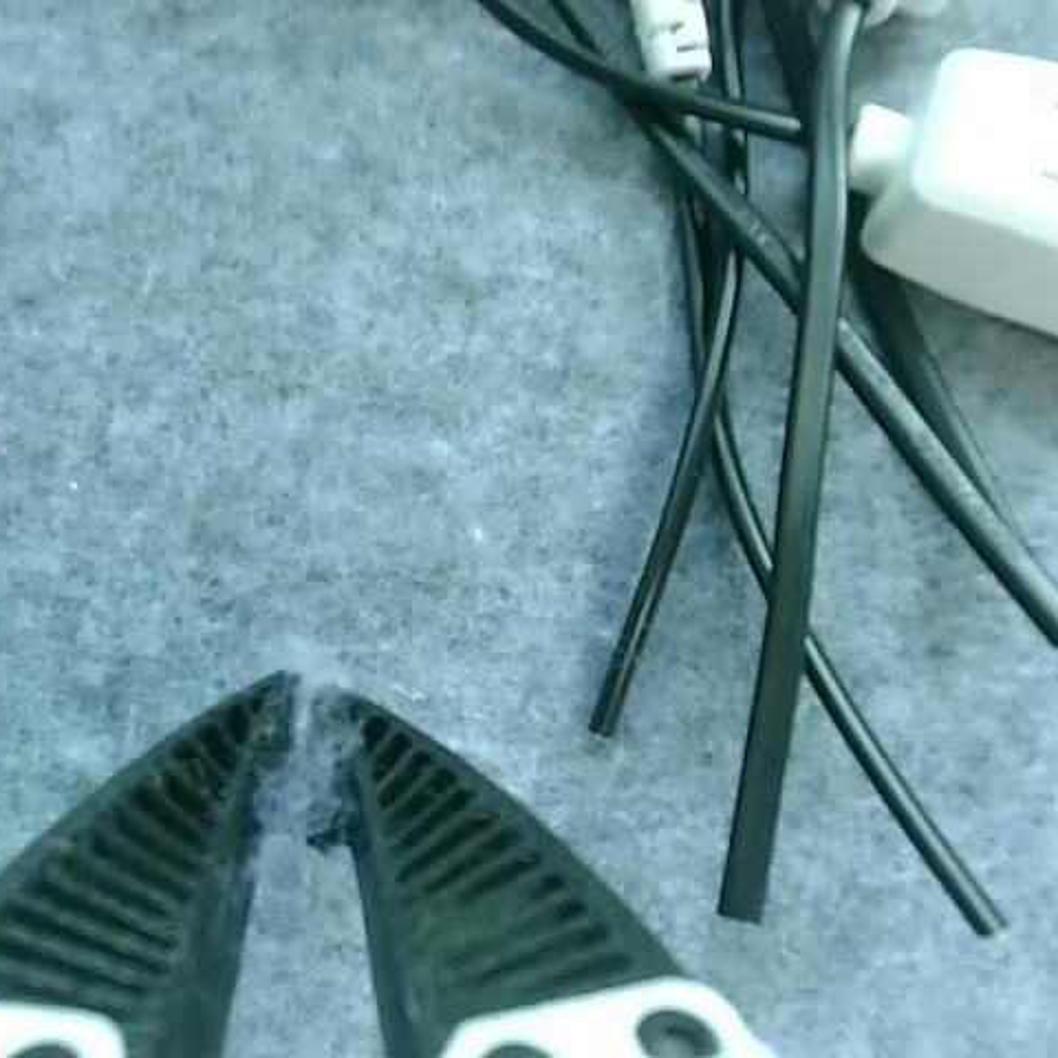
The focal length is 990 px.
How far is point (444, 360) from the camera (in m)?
0.153
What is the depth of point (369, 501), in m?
0.150
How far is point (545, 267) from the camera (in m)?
0.156
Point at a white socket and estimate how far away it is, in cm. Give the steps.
Pixel: (977, 190)
Opposite edges: (956, 51), (956, 300)
Apparent span = 300 - 51 = 249 px
Real span ≈ 3.4 cm
Depth = focal length * real span / apparent span = 990 * 3.4 / 249 = 13.5 cm
